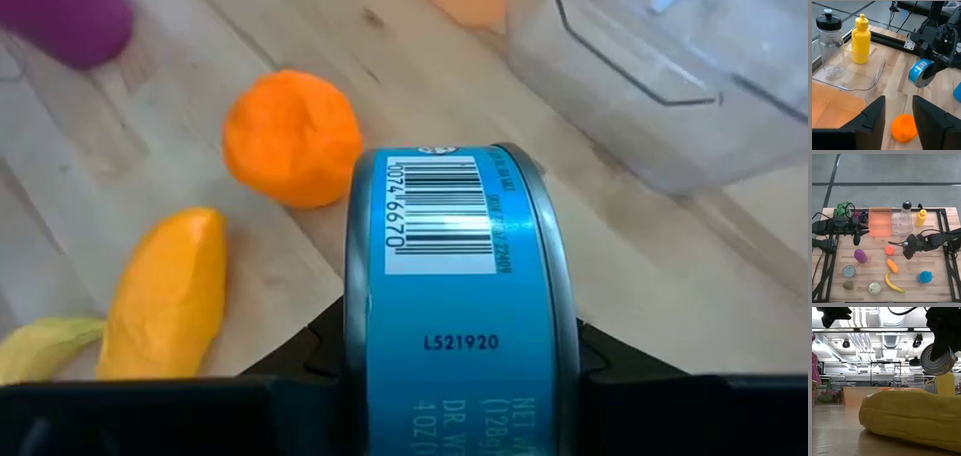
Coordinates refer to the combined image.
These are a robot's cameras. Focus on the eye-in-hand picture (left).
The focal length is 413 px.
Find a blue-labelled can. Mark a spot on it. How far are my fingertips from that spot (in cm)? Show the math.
Where the fingertips would meet: pixel (440, 294), depth ≈ 10.9 cm
Blue-labelled can: pixel (461, 304), depth ≈ 5.9 cm
Forward = object depth − fingertip depth = 5.9 − 10.9 = -5.0 cm
Right of the fingertips ≈ -0.2 cm
Down from the fingertips ≈ -0.7 cm
Total distance = √(forward² + right² + down²) = √((-5.0)² + (-0.2)² + (-0.7)²) = 5.1 cm
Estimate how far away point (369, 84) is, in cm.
26.7
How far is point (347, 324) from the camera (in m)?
0.061
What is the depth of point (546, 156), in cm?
24.1
